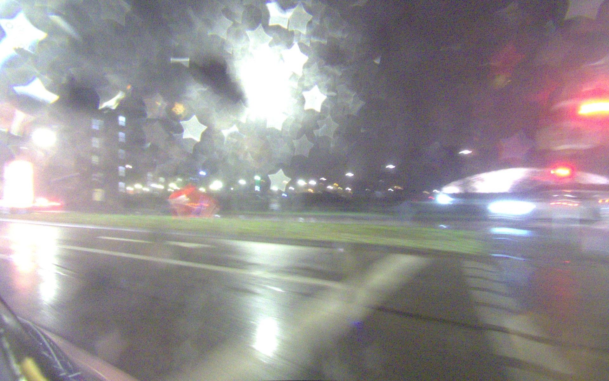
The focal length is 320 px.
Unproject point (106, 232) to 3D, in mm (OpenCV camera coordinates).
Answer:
(-7934, 1738, 13016)

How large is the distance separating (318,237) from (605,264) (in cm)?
605

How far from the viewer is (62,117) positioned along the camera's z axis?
6959 cm

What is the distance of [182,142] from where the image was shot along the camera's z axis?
2.92m

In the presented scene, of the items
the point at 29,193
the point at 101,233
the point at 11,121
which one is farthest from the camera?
the point at 11,121

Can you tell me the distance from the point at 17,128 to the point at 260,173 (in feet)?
256

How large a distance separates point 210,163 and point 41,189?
58649 millimetres

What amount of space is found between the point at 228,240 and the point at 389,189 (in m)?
55.0

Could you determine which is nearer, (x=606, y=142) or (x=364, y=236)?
(x=606, y=142)

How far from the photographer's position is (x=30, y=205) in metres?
24.8

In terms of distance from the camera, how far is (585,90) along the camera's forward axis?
631 centimetres

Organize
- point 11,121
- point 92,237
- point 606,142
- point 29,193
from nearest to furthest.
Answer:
point 606,142
point 92,237
point 29,193
point 11,121

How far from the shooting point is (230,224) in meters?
14.4

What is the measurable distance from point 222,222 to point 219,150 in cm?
1956

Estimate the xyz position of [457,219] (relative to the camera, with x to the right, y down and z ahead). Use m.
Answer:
(10.08, 1.84, 20.21)

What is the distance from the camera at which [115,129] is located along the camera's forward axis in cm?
7931

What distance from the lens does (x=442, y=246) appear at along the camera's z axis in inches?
297

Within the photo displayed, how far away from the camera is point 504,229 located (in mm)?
12642

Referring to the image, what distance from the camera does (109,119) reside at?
78466 mm

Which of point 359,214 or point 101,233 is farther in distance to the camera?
point 359,214

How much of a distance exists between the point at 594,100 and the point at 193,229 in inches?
466

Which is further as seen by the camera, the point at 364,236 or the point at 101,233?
the point at 101,233

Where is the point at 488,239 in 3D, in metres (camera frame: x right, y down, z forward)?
(5.42, 1.39, 9.07)
